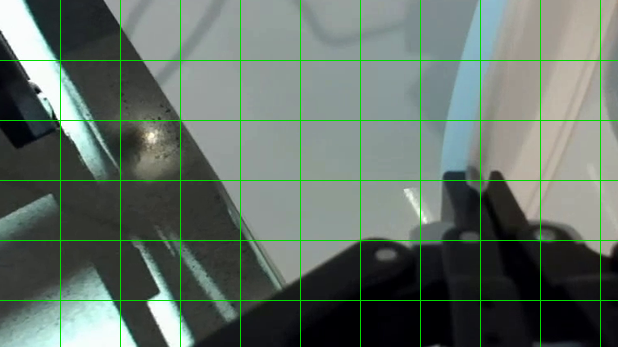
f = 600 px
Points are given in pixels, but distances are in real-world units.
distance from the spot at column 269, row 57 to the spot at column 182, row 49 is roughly 4.8 cm
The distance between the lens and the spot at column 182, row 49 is 34.3 cm.
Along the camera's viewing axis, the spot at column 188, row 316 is 132.2 cm out.
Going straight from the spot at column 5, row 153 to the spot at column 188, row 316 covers 48.5 cm.
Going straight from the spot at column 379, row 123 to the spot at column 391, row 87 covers 2.2 cm.
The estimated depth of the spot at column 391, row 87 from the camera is 34.9 cm.
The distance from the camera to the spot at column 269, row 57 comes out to 34.2 cm.
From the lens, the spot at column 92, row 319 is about 130.6 cm away.
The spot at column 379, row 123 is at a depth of 35.2 cm.
